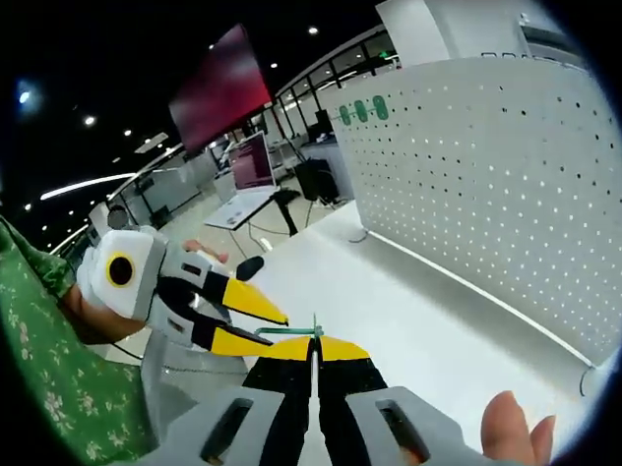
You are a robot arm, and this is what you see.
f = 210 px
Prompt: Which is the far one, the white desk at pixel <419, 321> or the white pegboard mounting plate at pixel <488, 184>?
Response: The white desk.

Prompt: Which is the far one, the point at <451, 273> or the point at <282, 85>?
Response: The point at <282, 85>.

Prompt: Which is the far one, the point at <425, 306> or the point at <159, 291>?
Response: The point at <425, 306>.

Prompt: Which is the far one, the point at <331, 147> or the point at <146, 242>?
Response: The point at <331, 147>.

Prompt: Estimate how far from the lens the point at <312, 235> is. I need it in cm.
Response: About 65.3 cm.

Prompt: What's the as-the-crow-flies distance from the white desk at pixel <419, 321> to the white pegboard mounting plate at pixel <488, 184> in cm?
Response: About 24.3 cm.

